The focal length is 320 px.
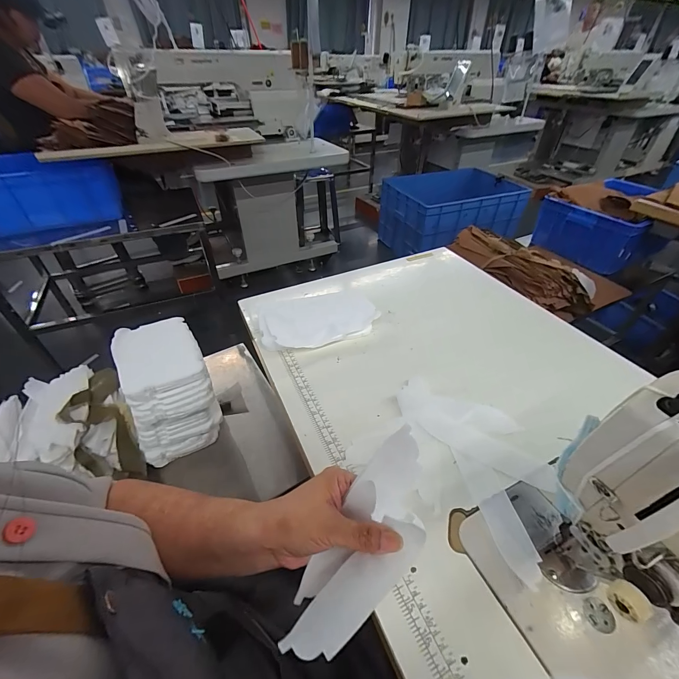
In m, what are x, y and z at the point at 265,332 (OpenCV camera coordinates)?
(-0.127, -0.012, 0.548)

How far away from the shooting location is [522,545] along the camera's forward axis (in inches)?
12.80

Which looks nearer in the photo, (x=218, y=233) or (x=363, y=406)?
(x=363, y=406)

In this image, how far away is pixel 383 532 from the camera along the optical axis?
0.860 feet

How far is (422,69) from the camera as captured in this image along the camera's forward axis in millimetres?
2065

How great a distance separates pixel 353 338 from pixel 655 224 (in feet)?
4.00

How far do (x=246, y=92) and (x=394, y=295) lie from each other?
150.9 centimetres

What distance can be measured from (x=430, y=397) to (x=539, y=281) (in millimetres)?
697

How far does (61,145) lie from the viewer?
1.04m

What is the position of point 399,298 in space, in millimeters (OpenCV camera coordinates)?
(118, -81, 631)

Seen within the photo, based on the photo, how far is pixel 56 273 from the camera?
150.3 cm

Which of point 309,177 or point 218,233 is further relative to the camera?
point 218,233

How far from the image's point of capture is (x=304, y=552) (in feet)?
0.87

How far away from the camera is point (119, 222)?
1.20 m

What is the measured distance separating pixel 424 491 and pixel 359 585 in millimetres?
142

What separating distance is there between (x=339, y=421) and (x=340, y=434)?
0.02 metres

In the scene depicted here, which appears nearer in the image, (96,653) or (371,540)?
(96,653)

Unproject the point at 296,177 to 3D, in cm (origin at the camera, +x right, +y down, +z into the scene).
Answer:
(-26.0, -98.1, 193.8)

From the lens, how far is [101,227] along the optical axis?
3.915 ft

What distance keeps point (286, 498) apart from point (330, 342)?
28.8cm

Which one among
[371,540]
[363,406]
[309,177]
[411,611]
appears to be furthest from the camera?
[309,177]

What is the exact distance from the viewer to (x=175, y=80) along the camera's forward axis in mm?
1436

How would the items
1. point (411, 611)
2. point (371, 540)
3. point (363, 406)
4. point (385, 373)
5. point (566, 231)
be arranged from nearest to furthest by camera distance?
1. point (371, 540)
2. point (411, 611)
3. point (363, 406)
4. point (385, 373)
5. point (566, 231)
